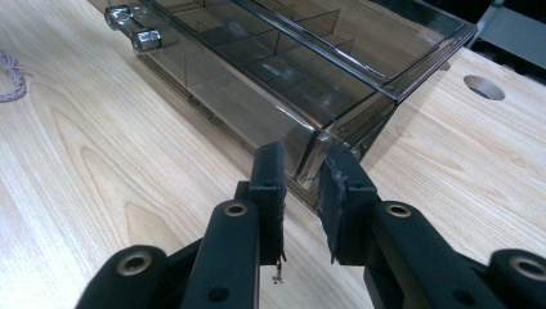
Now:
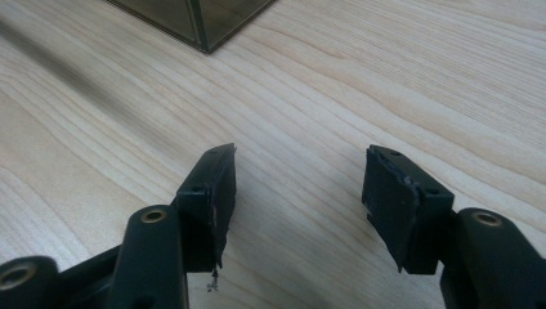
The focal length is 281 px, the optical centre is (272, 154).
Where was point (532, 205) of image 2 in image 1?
out of view
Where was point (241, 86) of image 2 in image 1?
hidden
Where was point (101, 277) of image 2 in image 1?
on the gripper
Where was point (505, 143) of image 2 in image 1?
out of view
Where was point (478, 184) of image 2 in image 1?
out of view
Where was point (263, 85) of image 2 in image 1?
hidden
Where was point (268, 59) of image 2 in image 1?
hidden
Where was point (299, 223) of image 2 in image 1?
out of view
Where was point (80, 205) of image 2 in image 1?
out of view
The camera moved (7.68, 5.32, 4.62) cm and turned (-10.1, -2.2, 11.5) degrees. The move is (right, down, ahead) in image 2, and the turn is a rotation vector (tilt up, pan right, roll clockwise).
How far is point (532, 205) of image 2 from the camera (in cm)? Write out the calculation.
In image 1: out of view, so can't triangulate
Depth ≈ 11.0 cm
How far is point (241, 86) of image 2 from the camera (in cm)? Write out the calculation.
In image 1: hidden, so can't triangulate
Depth ≈ 13.8 cm
